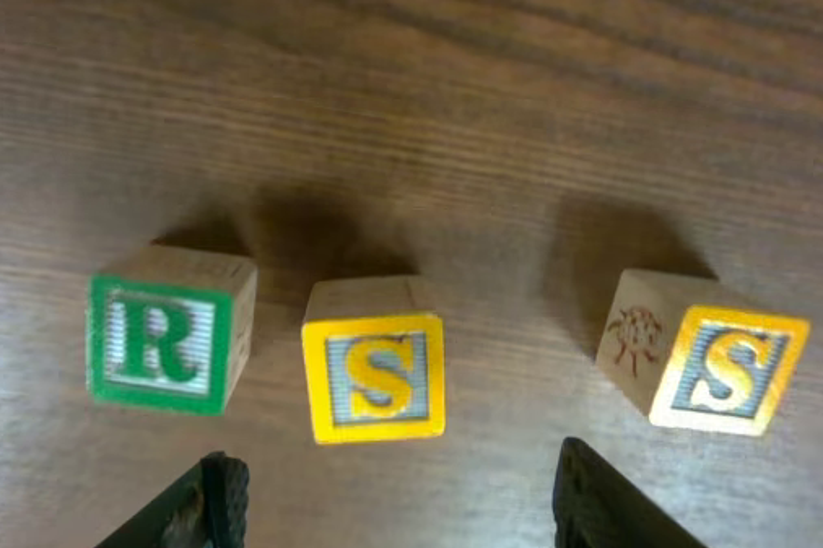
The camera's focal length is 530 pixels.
For someone standing opposite the camera and facing it, is the green-sided wooden block at pixel [169, 298] to their right or left of the wooden cube at pixel [700, 352]? Right
In a selfie-style mirrored version of this photo, is the green-sided wooden block at pixel [169, 298] on the left side? No
